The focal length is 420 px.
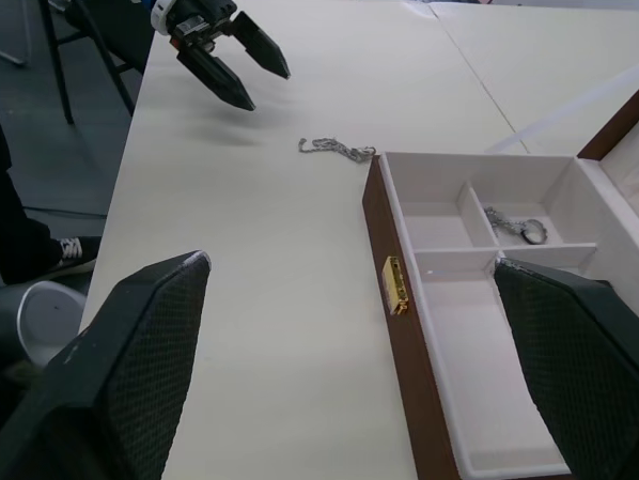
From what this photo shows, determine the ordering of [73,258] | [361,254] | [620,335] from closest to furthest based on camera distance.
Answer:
1. [620,335]
2. [361,254]
3. [73,258]

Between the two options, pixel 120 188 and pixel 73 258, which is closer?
pixel 120 188

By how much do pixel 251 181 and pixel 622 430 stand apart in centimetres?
33.3

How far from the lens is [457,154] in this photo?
0.337 meters

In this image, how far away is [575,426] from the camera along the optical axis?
7.3 cm

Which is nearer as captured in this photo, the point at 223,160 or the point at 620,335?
the point at 620,335

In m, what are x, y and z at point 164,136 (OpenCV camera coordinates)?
(-0.147, -0.098, 0.394)

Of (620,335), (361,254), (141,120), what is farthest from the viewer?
(141,120)

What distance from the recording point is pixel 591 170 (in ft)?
1.108

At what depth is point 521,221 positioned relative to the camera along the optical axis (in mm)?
362

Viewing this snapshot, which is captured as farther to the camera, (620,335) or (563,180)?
(563,180)

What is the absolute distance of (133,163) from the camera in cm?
36.8

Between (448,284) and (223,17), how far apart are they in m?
0.309

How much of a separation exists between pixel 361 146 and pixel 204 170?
6.01 inches

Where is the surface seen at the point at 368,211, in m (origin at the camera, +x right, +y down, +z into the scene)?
(0.040, -0.024, 0.346)

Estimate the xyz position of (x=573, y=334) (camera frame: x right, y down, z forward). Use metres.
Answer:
(0.044, 0.016, 0.073)

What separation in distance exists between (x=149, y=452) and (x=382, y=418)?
0.208m

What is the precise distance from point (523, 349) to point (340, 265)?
229 mm

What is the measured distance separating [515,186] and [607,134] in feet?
0.264

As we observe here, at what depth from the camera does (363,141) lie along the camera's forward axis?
41.9 cm

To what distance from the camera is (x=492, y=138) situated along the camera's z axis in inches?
17.59

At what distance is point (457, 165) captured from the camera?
34.2 cm

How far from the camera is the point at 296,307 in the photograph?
0.293 meters
